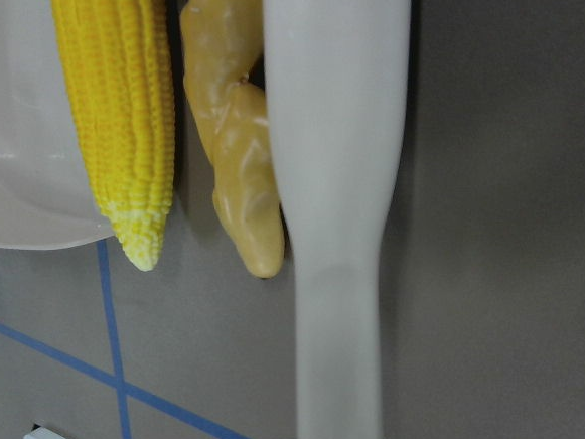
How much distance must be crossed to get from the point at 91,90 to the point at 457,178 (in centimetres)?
16.2

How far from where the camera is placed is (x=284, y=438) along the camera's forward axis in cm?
25.0

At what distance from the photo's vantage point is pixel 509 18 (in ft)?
0.485

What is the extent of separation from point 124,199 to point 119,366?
6.12 inches

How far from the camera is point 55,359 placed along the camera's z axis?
37.2 centimetres

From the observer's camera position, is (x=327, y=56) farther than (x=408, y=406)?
No

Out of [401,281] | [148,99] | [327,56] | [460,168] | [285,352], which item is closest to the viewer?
[327,56]

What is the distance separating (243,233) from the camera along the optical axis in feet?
0.665

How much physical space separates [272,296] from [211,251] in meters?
0.042

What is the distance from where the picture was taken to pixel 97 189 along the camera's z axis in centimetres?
22.8

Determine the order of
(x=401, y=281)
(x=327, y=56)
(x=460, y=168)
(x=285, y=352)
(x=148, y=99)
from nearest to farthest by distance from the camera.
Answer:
(x=327, y=56) → (x=460, y=168) → (x=401, y=281) → (x=148, y=99) → (x=285, y=352)

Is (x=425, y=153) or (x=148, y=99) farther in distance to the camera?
(x=148, y=99)

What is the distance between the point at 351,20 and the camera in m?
0.118

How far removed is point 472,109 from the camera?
16.0 centimetres

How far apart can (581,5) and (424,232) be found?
0.088 m

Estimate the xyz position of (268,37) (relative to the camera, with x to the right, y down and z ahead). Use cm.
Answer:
(-0.7, -5.1, 12.9)

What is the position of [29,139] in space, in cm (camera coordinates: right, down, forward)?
(-17.3, -5.3, 30.8)

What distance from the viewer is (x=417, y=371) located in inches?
7.71

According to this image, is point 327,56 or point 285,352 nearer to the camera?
point 327,56

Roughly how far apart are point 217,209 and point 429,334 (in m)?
0.104

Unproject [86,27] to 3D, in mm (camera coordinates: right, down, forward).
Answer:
(-89, -83, 201)

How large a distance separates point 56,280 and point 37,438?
162 mm

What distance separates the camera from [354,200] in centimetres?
12.4
